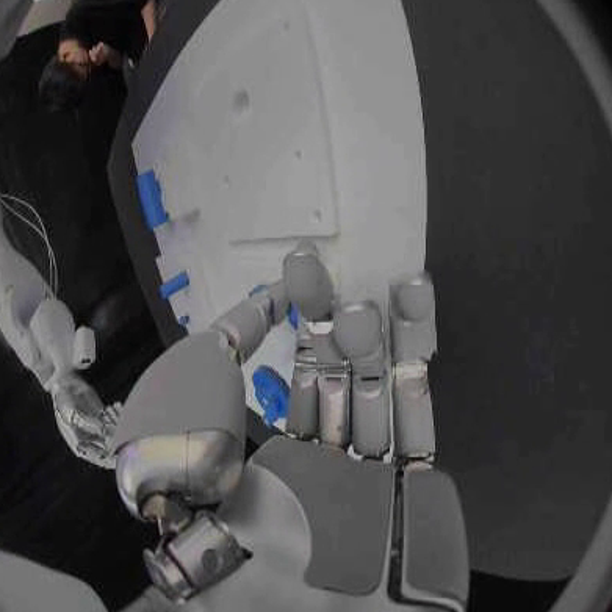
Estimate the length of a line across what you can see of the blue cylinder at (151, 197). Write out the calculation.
Actual size ≈ 6.2 cm
Edge pixels: (144, 171), (159, 226)
Size in pixels = sqrt((159 - 144)^2 + (226 - 171)^2) = 57 px
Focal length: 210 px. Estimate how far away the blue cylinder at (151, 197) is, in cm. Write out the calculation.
Depth = focal length * actual size / size in pixels = 210 * 6.2 / 57 = 22.8 cm
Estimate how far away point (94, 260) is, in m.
0.607
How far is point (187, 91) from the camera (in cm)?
14.5
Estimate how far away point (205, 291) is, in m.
0.266
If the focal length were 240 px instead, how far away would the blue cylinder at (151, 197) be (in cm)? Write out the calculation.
Depth = focal length * actual size / size in pixels = 240 * 6.2 / 57 = 26.1 cm
